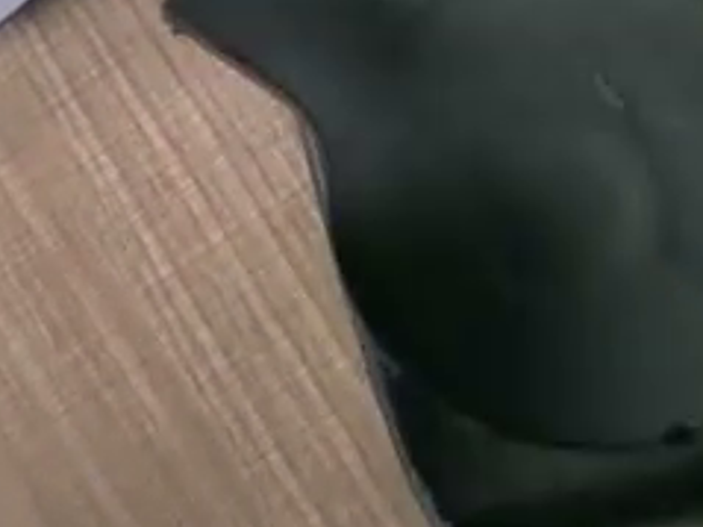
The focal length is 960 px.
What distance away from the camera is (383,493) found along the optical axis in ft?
0.647

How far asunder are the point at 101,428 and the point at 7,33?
3.63 inches

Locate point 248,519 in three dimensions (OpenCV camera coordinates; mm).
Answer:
(-21, 52, 198)

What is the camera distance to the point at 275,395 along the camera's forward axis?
20.0cm

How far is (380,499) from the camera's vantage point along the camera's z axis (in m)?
0.197

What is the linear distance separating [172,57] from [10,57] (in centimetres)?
3.9

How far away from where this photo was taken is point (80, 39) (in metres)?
0.209

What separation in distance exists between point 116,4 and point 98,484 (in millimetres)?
105

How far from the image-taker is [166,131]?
0.206 metres

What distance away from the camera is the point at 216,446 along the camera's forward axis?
0.655 feet

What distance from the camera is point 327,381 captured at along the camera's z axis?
0.200m

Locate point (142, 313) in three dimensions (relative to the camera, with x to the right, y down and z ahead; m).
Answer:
(-0.045, 0.011, 0.203)

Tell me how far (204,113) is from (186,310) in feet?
0.141

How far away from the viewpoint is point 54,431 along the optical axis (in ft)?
0.661

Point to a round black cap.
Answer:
(589, 222)
